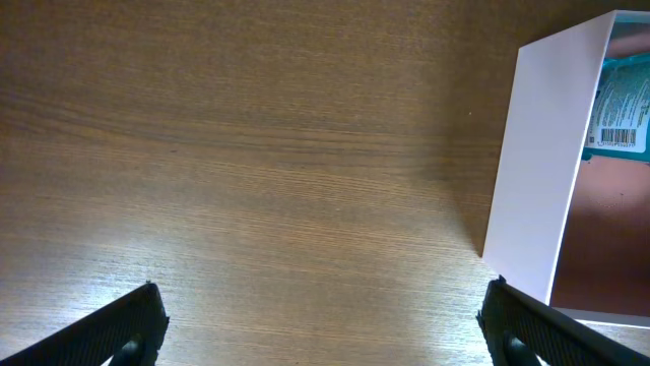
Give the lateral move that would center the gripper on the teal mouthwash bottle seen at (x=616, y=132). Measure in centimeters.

Right by 18.5 centimeters

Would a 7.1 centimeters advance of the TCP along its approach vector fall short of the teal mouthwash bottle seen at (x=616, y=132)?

Yes

